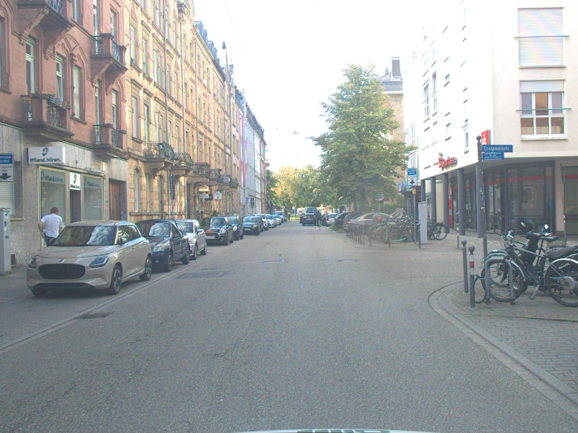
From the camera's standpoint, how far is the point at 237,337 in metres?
7.34

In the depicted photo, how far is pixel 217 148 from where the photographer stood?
58.3 meters

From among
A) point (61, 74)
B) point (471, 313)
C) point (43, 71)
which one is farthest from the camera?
point (61, 74)

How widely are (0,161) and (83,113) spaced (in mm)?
8181

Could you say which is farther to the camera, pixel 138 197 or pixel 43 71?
pixel 138 197

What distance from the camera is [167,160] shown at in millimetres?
32433

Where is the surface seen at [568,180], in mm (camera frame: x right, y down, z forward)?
(12571, -1552, 25715)

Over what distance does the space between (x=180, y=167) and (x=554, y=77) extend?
75.7 ft

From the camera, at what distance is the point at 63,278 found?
1170 centimetres

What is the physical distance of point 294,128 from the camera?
168 feet

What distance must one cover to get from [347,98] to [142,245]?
35834mm

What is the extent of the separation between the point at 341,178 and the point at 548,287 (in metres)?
39.8

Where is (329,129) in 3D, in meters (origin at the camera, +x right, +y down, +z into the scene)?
(3.24, -6.71, 46.86)

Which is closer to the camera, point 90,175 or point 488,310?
point 488,310

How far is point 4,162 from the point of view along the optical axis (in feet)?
52.7

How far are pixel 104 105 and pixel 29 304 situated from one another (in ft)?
52.6

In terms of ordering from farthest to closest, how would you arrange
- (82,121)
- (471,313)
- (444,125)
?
(444,125)
(82,121)
(471,313)

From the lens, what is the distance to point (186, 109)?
44799 mm

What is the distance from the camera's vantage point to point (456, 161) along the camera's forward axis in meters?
28.7

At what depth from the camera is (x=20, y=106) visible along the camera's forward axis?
59.8ft

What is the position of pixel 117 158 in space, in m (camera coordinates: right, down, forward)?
(-7.46, -2.40, 25.68)

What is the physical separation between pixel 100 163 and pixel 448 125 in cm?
1754

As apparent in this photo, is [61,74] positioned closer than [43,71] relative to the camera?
No
